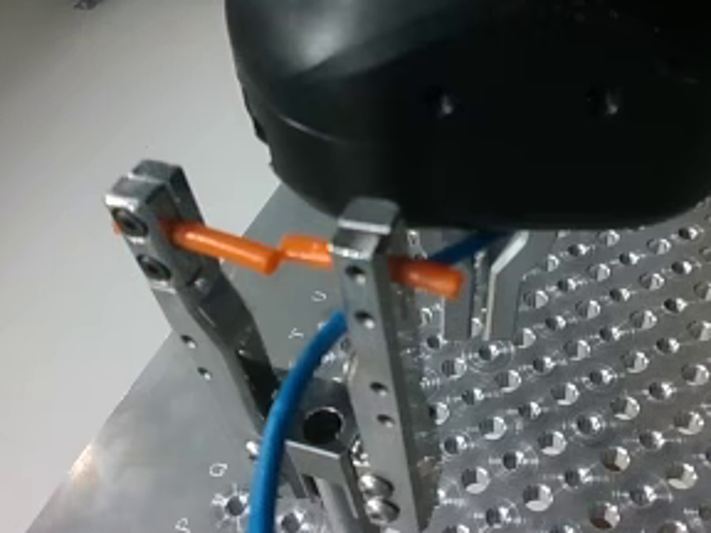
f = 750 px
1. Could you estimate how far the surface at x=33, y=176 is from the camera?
Estimated at 1.70 metres.
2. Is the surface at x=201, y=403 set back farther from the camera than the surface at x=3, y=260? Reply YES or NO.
NO.
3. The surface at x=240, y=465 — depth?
I'd say 0.25 metres.
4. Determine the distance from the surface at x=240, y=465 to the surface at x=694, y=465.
Approximately 0.15 metres.
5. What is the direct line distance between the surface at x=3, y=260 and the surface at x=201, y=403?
Best guess: 1.40 metres.
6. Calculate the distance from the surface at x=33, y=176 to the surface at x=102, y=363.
Best guess: 0.59 metres.
